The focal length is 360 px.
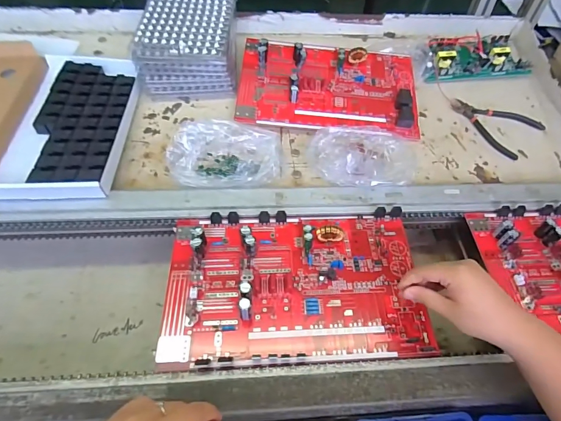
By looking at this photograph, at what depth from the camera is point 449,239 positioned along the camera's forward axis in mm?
615

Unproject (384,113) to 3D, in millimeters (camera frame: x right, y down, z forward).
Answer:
(186, -173, 642)

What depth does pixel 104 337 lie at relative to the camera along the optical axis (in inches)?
21.02

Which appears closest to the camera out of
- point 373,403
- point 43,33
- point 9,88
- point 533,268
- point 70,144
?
point 373,403

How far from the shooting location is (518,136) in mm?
642

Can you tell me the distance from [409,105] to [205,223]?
40.8 centimetres

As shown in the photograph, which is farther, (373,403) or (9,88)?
(9,88)

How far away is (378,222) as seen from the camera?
1.717ft

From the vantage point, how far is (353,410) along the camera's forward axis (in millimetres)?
367

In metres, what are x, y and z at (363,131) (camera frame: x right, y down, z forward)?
(0.141, -0.134, 0.608)

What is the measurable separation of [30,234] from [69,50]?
16.41 inches

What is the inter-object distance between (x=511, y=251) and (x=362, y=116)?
0.322m

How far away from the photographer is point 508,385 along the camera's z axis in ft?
1.266

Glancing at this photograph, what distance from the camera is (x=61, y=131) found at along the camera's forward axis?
56.9cm

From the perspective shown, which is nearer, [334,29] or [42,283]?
[42,283]

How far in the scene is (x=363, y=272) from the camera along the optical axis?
476mm

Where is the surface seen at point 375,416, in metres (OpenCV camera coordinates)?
(0.097, 0.208, 0.367)

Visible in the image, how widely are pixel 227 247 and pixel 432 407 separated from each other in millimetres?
303

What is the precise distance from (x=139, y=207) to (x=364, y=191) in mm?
327

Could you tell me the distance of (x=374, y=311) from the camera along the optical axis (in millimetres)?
444

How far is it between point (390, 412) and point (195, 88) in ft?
1.902

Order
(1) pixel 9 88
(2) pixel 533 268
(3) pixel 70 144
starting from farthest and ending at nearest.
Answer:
(1) pixel 9 88
(3) pixel 70 144
(2) pixel 533 268

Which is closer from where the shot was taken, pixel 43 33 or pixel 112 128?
pixel 112 128
